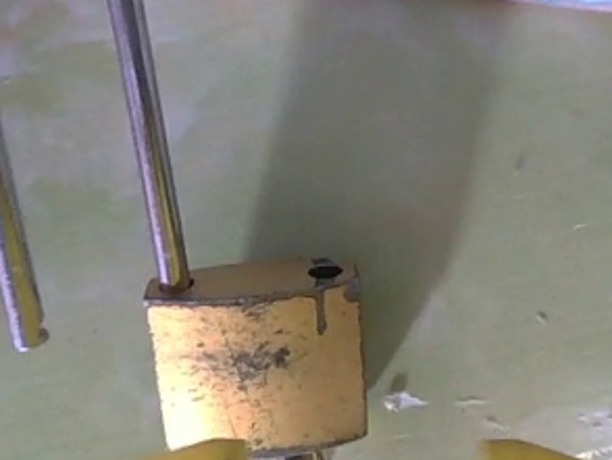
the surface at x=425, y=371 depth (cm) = 12.9
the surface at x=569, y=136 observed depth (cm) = 12.4
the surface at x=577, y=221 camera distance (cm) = 12.5
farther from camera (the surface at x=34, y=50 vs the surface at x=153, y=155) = surface at x=34, y=50
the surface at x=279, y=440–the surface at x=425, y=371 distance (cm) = 2.7
